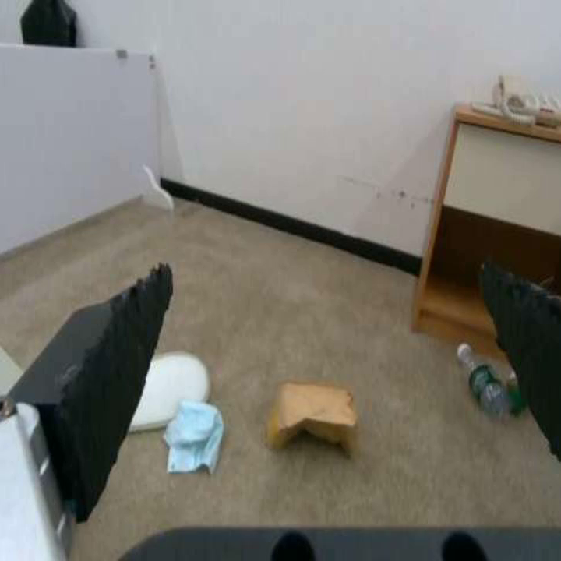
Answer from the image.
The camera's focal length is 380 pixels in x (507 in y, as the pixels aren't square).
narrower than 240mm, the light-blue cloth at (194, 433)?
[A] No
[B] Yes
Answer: B
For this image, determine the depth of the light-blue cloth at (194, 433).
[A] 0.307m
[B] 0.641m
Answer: B
